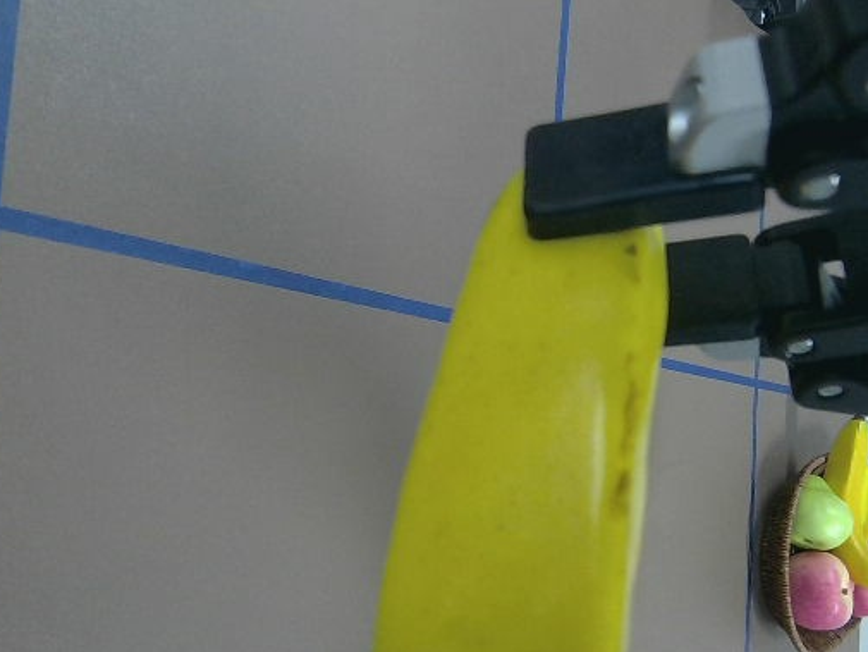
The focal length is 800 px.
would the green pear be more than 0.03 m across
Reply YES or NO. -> YES
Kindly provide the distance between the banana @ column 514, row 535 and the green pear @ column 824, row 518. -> The direct distance between the banana @ column 514, row 535 and the green pear @ column 824, row 518 works out to 0.878 m.
